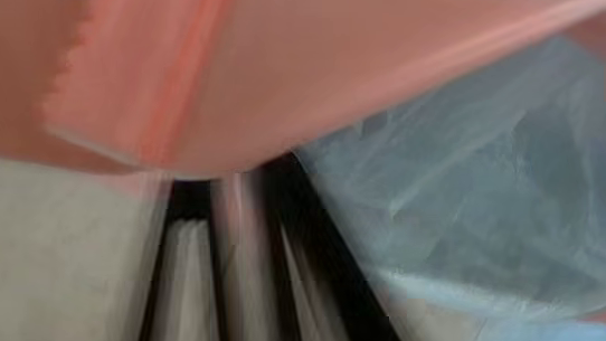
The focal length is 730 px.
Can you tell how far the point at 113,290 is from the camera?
about 18.9 inches
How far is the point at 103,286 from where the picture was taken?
about 18.6 inches
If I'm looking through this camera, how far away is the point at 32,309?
about 17.8 inches
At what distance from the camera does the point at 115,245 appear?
about 18.3 inches
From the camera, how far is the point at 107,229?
about 18.0 inches
